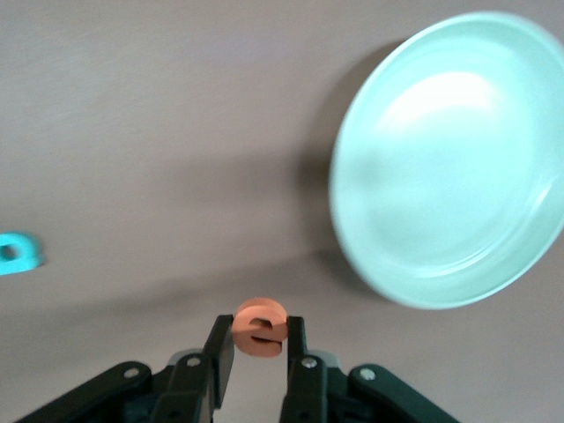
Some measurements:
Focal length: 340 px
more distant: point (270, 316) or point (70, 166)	point (70, 166)
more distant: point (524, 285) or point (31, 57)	point (524, 285)
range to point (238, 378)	259 millimetres
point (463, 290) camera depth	263 millimetres
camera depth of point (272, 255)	241 millimetres
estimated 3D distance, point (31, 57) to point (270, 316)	190 millimetres
